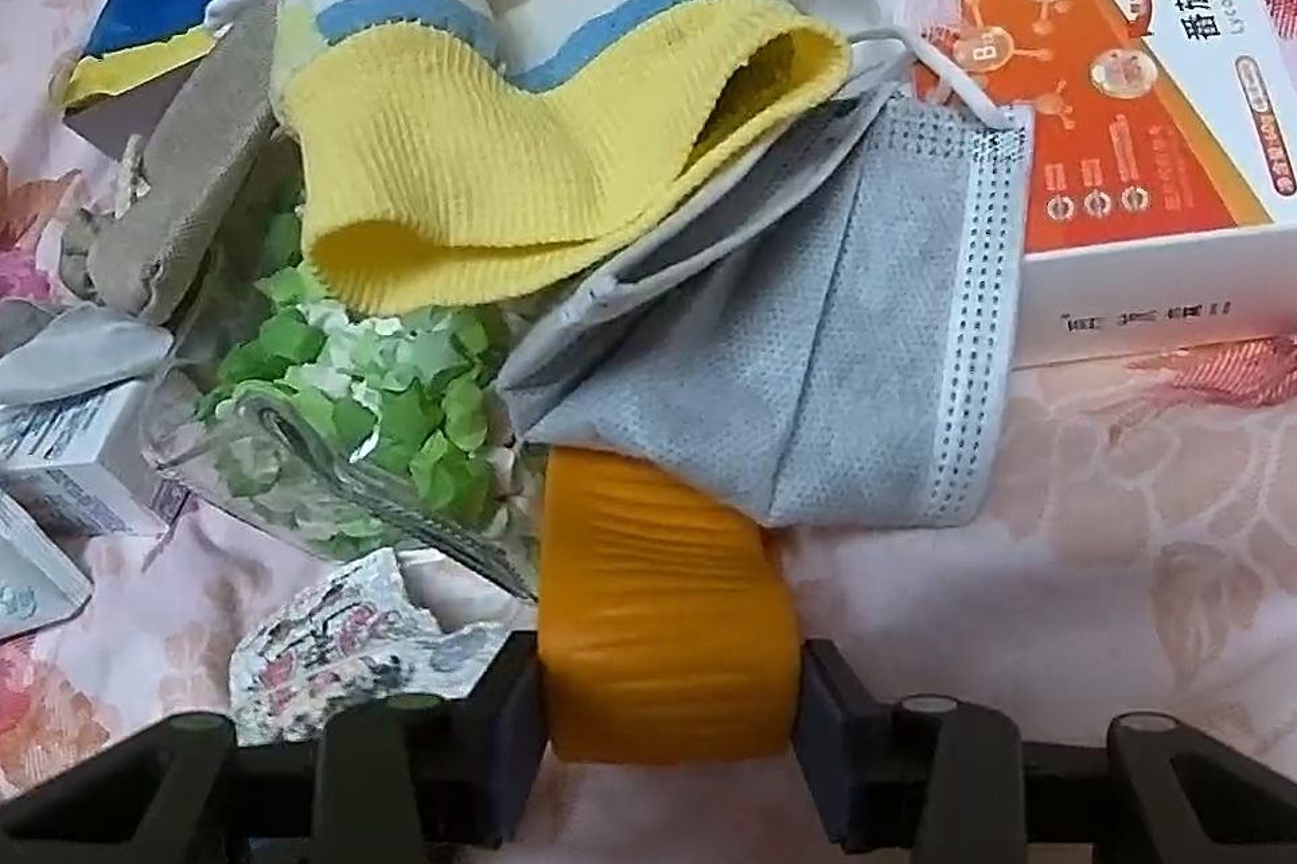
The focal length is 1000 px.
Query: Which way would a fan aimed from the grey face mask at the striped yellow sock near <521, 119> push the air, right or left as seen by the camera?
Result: Left
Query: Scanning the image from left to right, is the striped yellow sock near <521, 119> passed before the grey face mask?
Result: Yes
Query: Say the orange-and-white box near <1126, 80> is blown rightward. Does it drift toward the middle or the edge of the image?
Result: The edge
